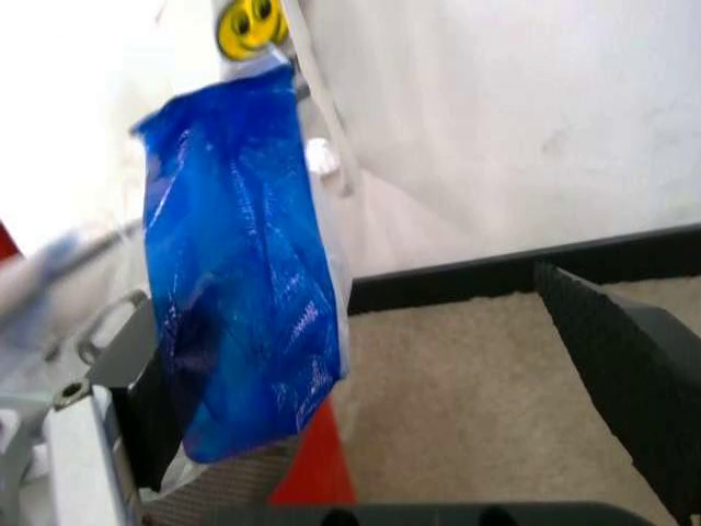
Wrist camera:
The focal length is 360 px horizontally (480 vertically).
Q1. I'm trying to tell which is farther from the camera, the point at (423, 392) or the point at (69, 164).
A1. Farther: the point at (69, 164)

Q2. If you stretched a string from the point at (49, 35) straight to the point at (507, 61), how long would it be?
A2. Around 0.691 m, point to point.

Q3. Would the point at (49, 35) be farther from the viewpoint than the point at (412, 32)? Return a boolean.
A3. true

